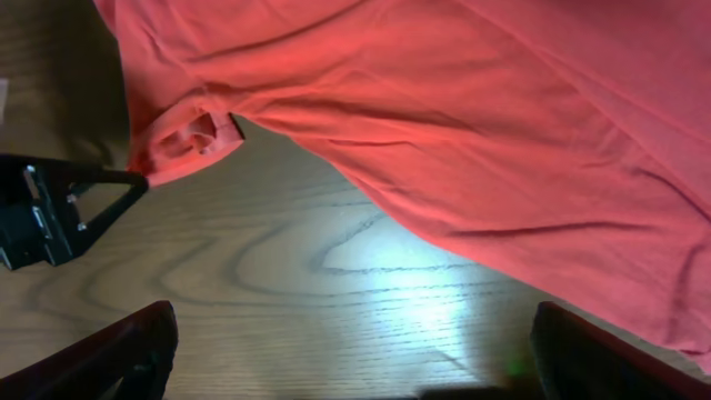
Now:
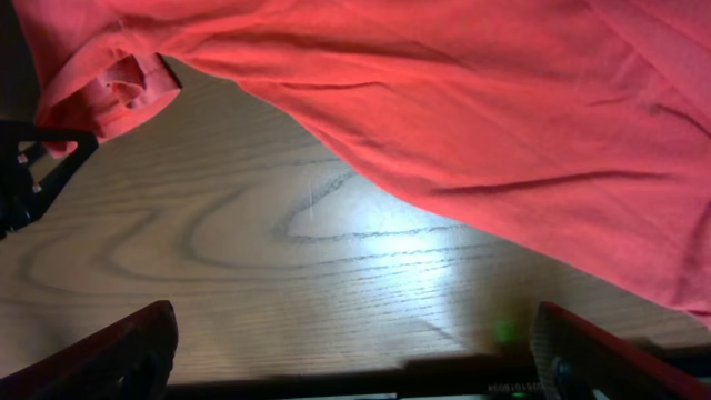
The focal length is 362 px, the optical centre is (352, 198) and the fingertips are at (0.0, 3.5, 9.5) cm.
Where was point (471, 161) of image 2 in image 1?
[483, 209]
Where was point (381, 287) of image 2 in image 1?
[402, 318]
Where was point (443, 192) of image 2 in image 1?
[459, 234]
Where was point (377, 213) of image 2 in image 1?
[402, 251]
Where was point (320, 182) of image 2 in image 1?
[354, 222]
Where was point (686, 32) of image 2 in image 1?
[655, 114]
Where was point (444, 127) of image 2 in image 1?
[461, 179]
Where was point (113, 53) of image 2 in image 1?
[196, 111]
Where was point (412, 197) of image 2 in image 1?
[433, 237]
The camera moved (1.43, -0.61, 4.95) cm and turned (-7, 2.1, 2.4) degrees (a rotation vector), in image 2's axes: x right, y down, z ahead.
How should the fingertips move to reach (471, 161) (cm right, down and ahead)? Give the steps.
In image 1: (483, 209)
Lens distortion: small
Without the rotation = (483, 209) rotated by (7, -2.1, -2.4) degrees = (468, 160)
Disparity in x = 468 − 471 = -3 px, too small to triangulate
Estimated depth ≈ 24.8 cm
Right of the camera = (x − centre x) × depth ÷ focal length = (471 − 352) × 24.8 ÷ 362 = 8.2 cm
Down from the camera = (y − centre y) × depth ÷ focal length = (161 − 198) × 24.8 ÷ 362 = -2.5 cm
From the fingertips = (right, down, depth) − fingertips = (8.2, -2.5, 24.8) − (0.0, 3.5, 9.5) = (8.2, -6.0, 15.3) cm
Between the fingers? no
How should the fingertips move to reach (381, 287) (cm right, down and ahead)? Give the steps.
In image 1: (402, 318)
Lens distortion: small
Without the rotation = (402, 318) rotated by (7, -2.1, -2.4) degrees = (391, 268)
Disparity in y = 268 − 287 = -19 px
Pixels from centre = 268 − 198 = 70 px
Depth = (focal length × move down − pixels from centre × move ahead) ÷ disparity = (362 × (-0.61) − 70 × 4.95) ÷ (-19) = (-220.82 − 346.5) ÷ (-19) = -567.32 ÷ (-19) = 29.9 cm
Right of the camera = (x − centre x) × depth ÷ focal length = (381 − 352) × 29.9 ÷ 362 = 2.4 cm
Down from the camera = (y − centre y) × depth ÷ focal length = (287 − 198) × 29.9 ÷ 362 = 7.4 cm
From the fingertips = (right, down, depth) − fingertips = (2.4, 7.4, 29.9) − (0.0, 3.5, 9.5) = (2.4, 3.9, 20.4) cm
Between the fingers? no
